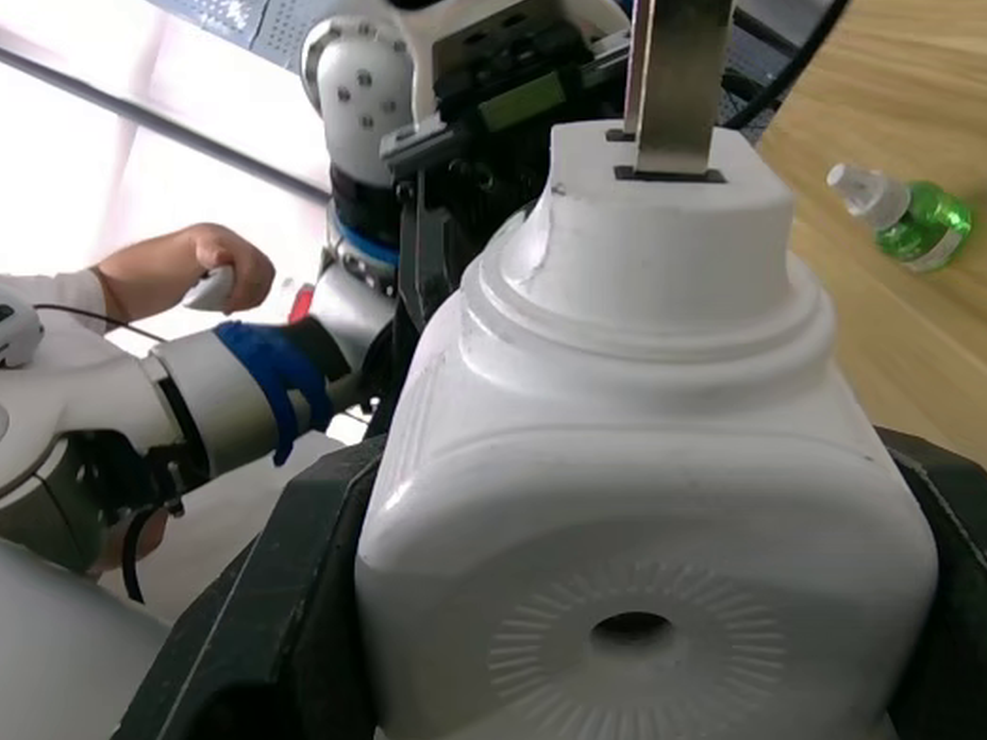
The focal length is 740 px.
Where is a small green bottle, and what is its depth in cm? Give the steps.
Pixel: (921, 223)
Endpoints: (835, 168), (957, 249)
Span in the image = √((957 - 835)² + (249 - 168)²) = 146 px
Real span ≈ 8.0 cm
Distance from the camera = focal length · real span / span in the image = 740 · 8.0 / 146 = 40.5 cm
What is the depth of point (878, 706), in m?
0.077
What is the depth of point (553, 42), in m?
0.177
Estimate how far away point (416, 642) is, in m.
0.070
